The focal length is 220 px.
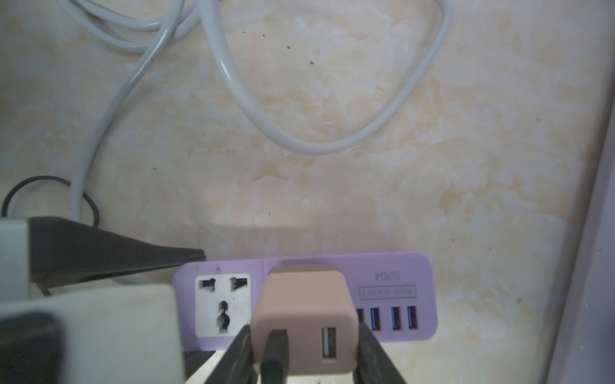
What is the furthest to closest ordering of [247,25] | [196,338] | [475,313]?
[247,25]
[475,313]
[196,338]

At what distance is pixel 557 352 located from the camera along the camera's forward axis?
0.146 m

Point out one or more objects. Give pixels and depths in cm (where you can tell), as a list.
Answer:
- plug [301,298]: 8.6 cm
- black cord [274,352]

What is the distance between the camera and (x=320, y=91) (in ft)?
0.556

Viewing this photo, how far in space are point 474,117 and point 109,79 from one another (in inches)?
11.42

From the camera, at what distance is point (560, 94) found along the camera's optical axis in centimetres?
16.7

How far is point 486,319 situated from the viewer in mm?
153

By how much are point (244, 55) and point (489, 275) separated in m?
0.243

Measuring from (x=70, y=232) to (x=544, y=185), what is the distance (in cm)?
28.4

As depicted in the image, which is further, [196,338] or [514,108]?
[514,108]

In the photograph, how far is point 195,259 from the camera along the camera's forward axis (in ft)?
0.449

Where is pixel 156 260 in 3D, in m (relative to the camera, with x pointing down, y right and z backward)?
(0.030, -0.080, -0.116)

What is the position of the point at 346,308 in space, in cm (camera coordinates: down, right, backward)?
(3.7, 1.6, -8.1)

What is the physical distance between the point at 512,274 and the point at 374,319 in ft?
0.384

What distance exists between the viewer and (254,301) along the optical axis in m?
0.123

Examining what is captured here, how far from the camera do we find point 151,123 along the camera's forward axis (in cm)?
16.9

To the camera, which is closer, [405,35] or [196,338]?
[196,338]

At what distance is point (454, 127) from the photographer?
166mm
